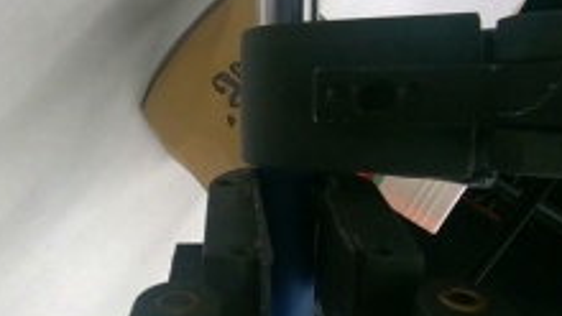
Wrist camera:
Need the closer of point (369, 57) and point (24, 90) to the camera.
point (369, 57)

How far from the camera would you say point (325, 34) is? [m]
0.074

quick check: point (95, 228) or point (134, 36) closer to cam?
point (134, 36)

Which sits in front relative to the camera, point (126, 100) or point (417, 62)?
point (417, 62)

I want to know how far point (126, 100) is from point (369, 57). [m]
0.140

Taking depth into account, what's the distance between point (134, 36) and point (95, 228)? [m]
0.083

